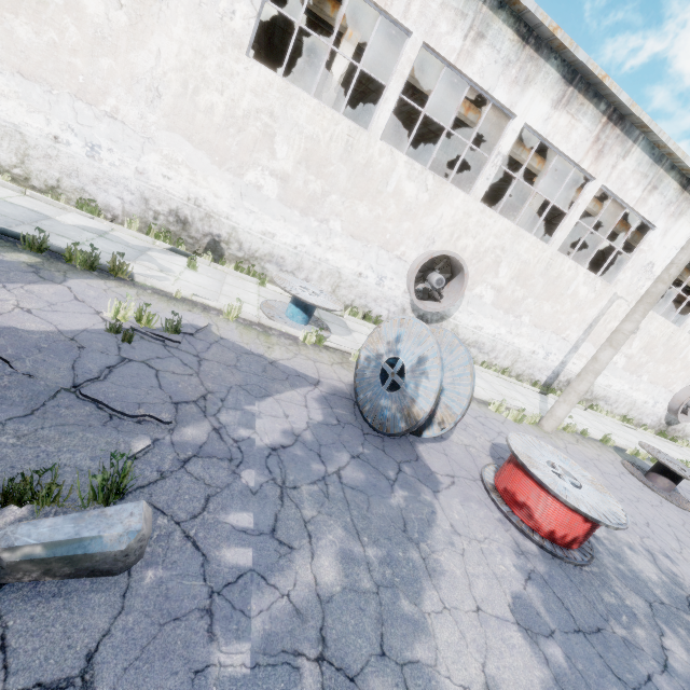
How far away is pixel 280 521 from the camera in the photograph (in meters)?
3.66

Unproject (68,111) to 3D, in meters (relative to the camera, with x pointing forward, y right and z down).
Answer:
(8.61, -6.90, -5.82)

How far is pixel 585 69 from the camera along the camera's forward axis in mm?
10453

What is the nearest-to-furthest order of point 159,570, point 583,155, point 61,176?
point 159,570
point 61,176
point 583,155

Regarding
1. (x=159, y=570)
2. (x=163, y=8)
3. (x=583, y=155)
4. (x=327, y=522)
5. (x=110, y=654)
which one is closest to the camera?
(x=110, y=654)

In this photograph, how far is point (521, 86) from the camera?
34.7ft

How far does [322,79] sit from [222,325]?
23.3 meters

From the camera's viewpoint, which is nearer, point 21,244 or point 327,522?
point 327,522

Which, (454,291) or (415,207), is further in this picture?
(454,291)

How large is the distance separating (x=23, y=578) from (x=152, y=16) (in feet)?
37.1

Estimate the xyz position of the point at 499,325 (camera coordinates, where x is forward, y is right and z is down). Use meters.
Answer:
(14.36, 6.44, -0.83)

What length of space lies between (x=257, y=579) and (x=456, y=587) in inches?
92.5

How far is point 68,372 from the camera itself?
13.6 feet

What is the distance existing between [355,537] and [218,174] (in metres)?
9.98

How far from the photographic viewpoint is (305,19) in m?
16.6

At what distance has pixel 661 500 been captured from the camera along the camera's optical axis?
9.99m

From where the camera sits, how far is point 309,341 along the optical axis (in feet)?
27.2

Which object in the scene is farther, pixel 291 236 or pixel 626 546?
pixel 291 236

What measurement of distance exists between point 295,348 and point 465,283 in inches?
295

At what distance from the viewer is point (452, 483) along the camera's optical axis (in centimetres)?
580

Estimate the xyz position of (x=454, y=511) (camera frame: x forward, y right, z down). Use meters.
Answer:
(5.16, 1.64, 2.49)

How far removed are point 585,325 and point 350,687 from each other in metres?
17.0

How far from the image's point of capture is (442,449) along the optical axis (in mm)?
6734
